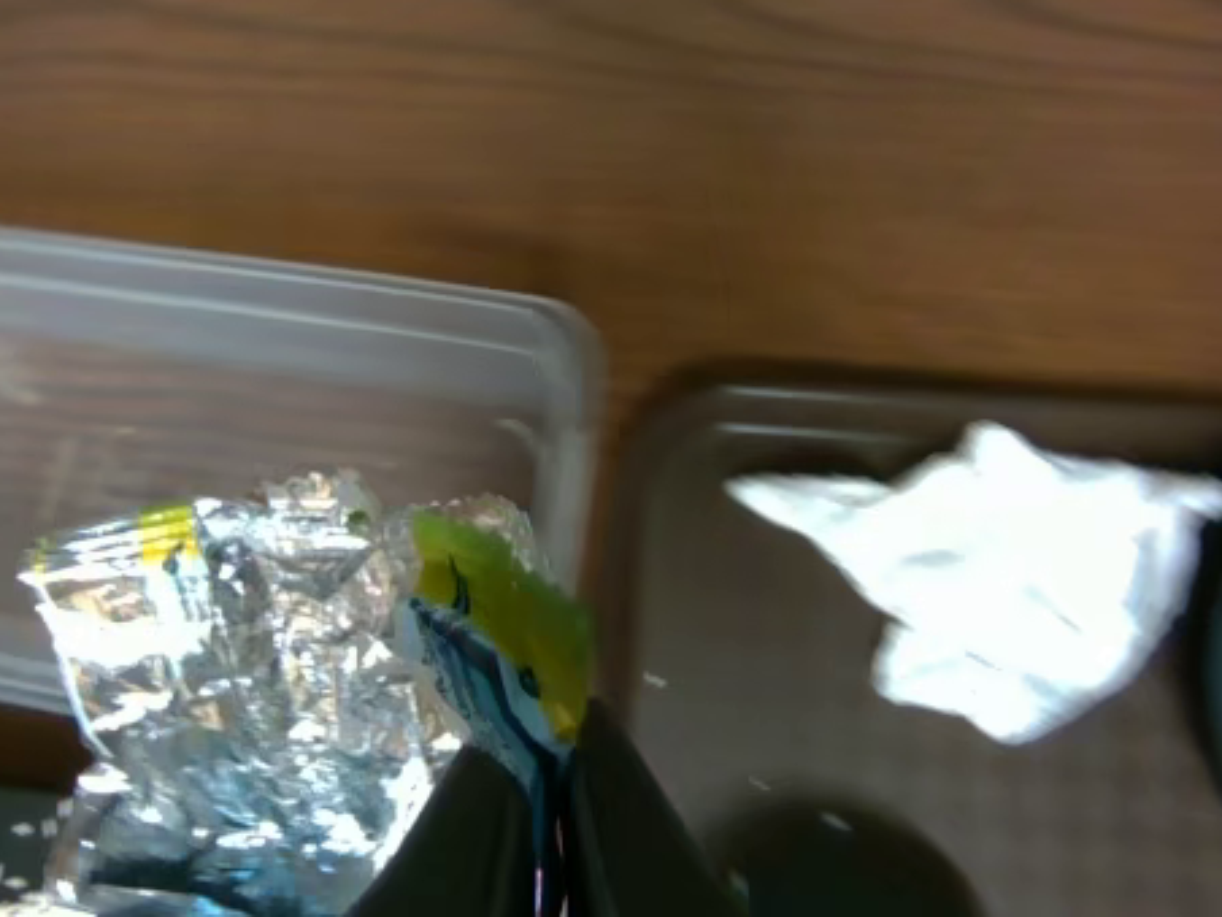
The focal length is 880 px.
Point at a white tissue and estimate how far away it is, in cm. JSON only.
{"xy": [1023, 550], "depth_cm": 29.0}
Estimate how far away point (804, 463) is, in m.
0.322
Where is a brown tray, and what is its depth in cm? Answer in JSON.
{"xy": [1082, 823], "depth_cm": 28.6}
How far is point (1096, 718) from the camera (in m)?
0.293
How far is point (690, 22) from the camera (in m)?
0.371
